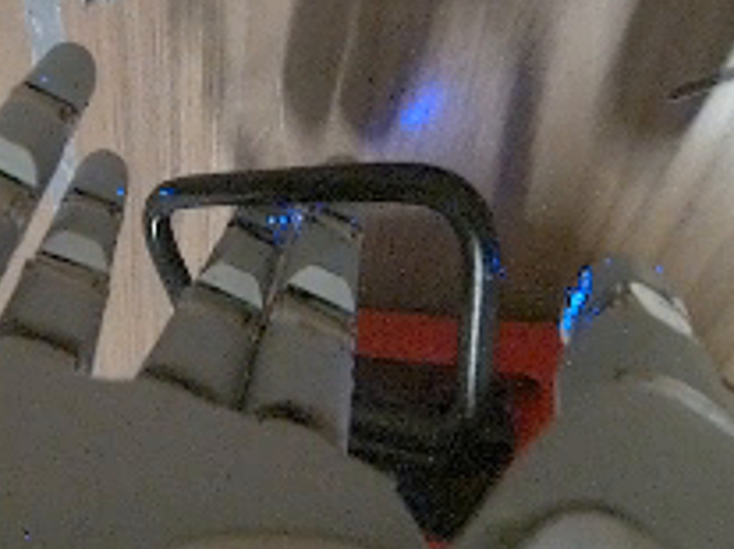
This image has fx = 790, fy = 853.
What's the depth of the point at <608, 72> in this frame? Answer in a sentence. From the viewpoint of this photo, the point at <608, 72> is 0.178 m away.
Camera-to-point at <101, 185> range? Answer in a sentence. The point at <101, 185> appears at a camera distance of 0.154 m.
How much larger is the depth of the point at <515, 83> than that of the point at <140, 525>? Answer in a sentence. The point at <515, 83> sits deeper in the scene than the point at <140, 525>, by 0.125 m.
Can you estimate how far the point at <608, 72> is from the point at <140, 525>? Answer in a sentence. In the real scene, the point at <140, 525> and the point at <608, 72> are separated by 0.146 m, point to point.
